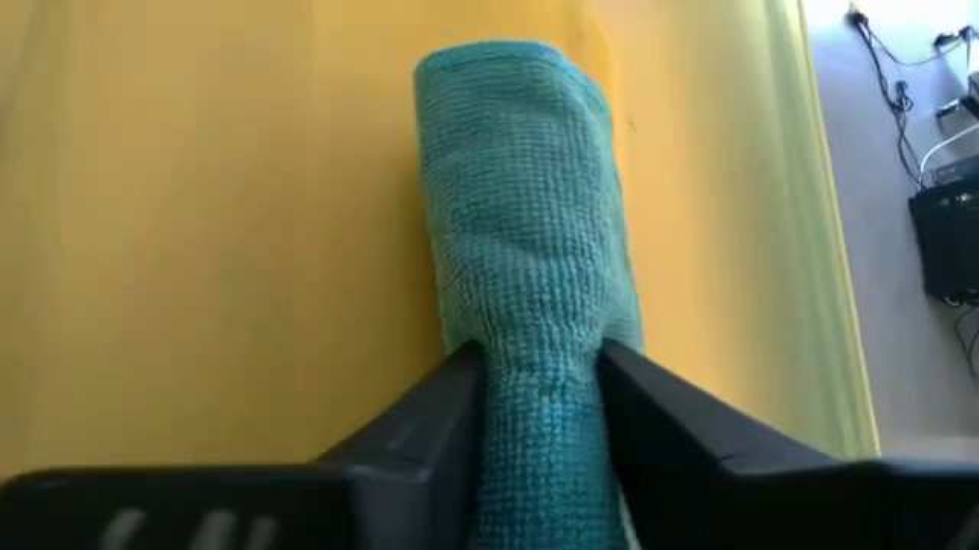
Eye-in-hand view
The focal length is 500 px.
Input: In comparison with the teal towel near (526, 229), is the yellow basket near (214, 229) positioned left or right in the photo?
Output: Left
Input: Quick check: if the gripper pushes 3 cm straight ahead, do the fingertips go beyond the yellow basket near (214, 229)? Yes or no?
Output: Yes
